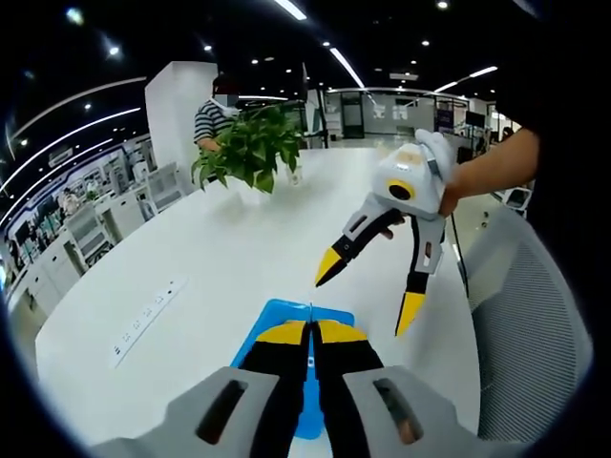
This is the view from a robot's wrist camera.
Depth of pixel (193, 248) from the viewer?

51.0 cm, roughly.

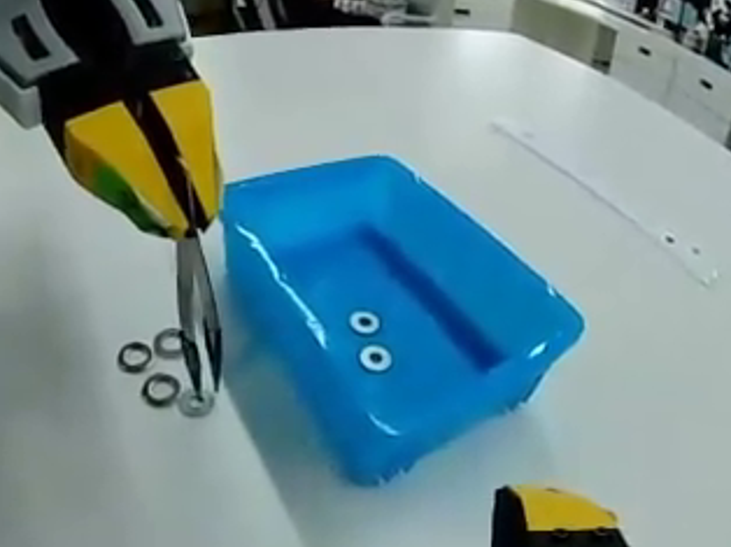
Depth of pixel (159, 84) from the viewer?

14.2 cm, roughly.

